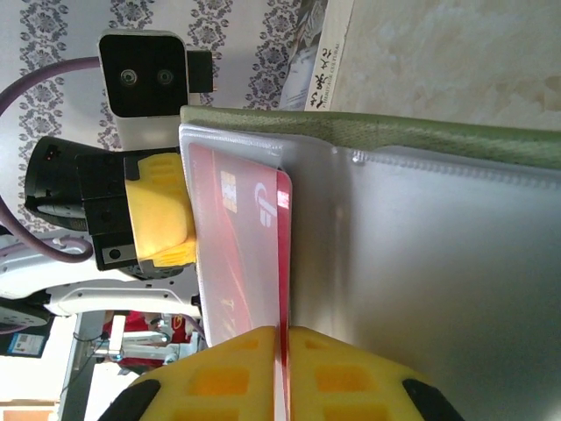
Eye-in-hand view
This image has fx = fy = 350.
<question>Camera distance of the spot at pixel (319,73)? (Unit: centimetres) Leave out the unit.</question>
<answer>52.1</answer>
<question>So how far away from us is the spot at pixel (354,111) in this picture? (Unit: centimetres) Leave out the unit.</question>
<answer>45.2</answer>
<question>I need the actual distance from the spot at pixel (354,111) to the spot at pixel (467,22), not the on-screen one. (Unit: centimetres) Leave out the unit.</question>
<answer>18.2</answer>
<question>Distance of the spot at pixel (20,353) relative to the spot at pixel (319,73)? (Unit: centimetres) Leave out the unit.</question>
<answer>92.6</answer>
<question>Distance of the spot at pixel (61,34) relative to the spot at pixel (44,115)? (Unit: centimetres) Leave out the unit.</question>
<answer>14.8</answer>
